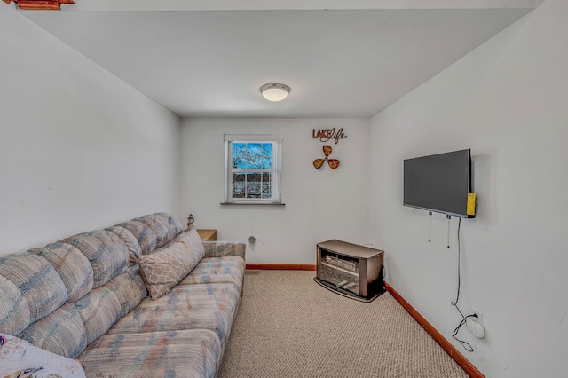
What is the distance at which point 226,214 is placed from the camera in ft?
11.6

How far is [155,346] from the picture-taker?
1.24 meters

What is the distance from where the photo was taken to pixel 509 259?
1.39 m

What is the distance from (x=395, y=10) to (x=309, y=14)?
1.47 feet

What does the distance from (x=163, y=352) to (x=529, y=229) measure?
2050 mm

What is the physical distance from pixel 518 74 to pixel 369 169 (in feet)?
7.05

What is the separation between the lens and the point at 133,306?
5.39ft

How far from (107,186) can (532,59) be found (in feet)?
9.90

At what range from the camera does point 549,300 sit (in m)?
1.18

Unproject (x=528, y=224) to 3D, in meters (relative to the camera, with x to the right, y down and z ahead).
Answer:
(1.34, 0.20, 1.29)

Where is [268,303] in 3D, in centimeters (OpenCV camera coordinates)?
(-17, 125, 255)

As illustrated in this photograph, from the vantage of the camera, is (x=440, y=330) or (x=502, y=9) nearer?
(x=502, y=9)

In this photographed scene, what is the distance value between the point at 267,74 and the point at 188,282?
1897mm

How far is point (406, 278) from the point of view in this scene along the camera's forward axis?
249 centimetres

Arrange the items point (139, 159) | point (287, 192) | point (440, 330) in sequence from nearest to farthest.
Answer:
point (440, 330)
point (139, 159)
point (287, 192)

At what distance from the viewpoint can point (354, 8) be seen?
1229mm

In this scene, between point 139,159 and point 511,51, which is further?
point 139,159

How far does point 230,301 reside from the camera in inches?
70.2

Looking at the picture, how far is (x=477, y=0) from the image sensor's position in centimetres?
123

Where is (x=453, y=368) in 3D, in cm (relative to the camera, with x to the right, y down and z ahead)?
(122, 130, 170)

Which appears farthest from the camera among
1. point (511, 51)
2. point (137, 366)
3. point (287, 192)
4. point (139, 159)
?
point (287, 192)

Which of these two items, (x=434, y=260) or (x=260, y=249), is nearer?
(x=434, y=260)

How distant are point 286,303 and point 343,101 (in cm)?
235
